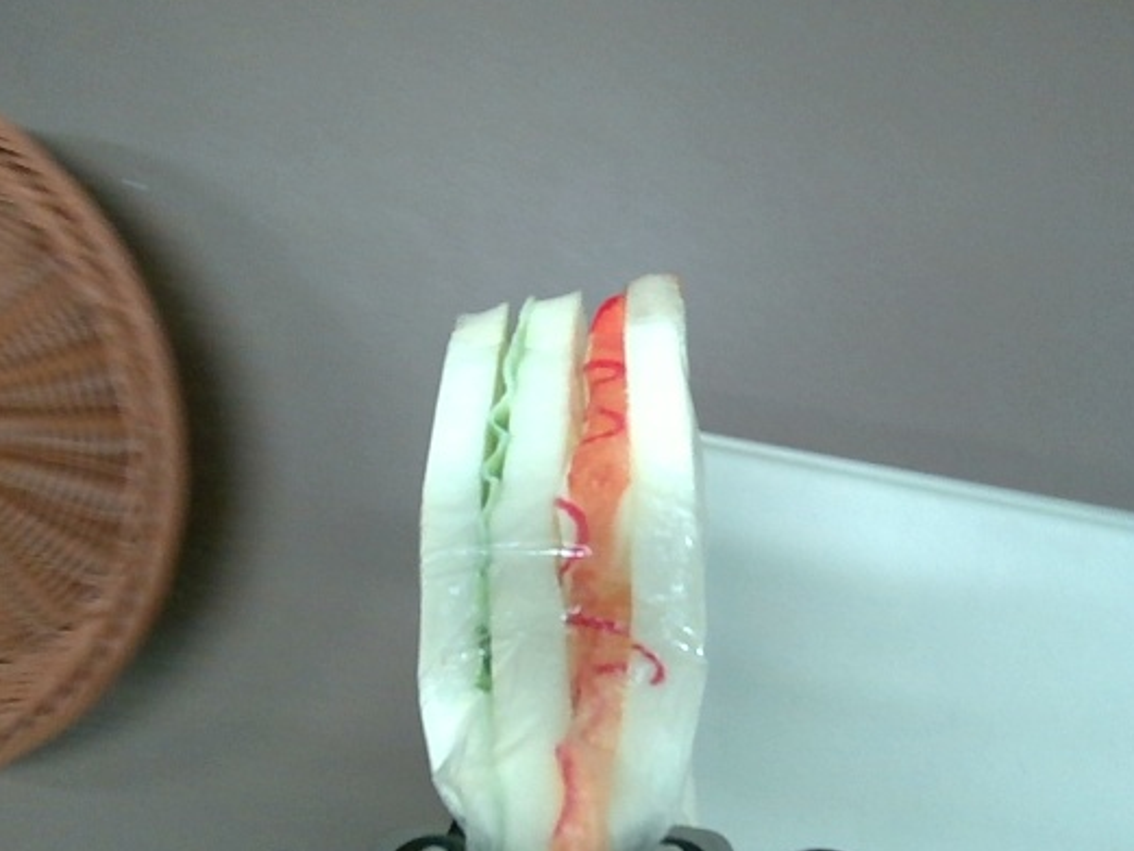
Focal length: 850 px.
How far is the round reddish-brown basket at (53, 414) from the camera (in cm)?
32.8
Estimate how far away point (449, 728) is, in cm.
12.8
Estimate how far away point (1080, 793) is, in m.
0.40
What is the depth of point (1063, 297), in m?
0.36
